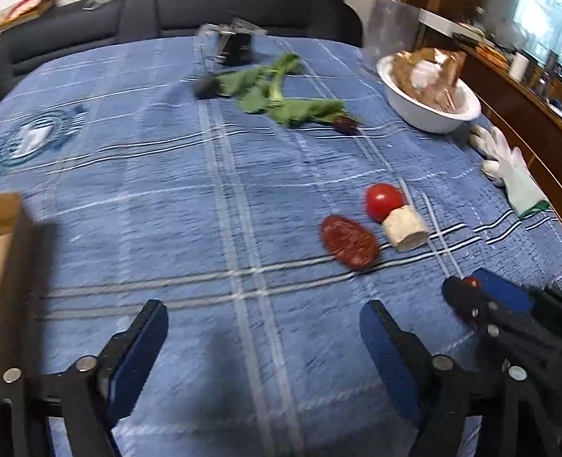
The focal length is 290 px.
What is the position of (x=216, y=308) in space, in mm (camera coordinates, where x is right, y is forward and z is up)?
(-37, 161, -46)

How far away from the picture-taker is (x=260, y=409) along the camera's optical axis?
12.8 centimetres

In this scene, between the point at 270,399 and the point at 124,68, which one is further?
the point at 124,68

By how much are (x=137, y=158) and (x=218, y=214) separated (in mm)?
103

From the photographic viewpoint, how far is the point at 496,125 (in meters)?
0.588

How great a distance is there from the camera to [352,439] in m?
0.121

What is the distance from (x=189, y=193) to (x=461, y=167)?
11.63 inches

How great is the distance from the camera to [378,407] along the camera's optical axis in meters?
0.133

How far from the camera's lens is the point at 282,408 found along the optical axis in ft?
0.424

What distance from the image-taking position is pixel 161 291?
0.529ft

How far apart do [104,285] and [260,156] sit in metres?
0.162

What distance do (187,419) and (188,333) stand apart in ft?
0.162

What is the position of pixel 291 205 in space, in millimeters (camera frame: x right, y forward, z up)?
(8, 215, 17)

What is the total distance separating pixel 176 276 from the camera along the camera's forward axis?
0.555 feet

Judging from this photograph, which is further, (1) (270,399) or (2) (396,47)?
(2) (396,47)

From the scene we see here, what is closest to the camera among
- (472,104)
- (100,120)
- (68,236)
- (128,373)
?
(128,373)

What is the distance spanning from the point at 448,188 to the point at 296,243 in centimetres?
17.6

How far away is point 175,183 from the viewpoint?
0.216 meters

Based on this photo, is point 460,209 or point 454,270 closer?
point 454,270

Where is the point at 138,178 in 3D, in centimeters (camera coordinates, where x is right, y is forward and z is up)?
(-11.8, 21.6, 4.2)

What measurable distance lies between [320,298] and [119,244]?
5.47 inches

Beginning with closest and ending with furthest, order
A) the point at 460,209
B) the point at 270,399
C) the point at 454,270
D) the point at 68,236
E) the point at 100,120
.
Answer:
the point at 270,399 → the point at 68,236 → the point at 454,270 → the point at 460,209 → the point at 100,120

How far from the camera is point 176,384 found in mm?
129
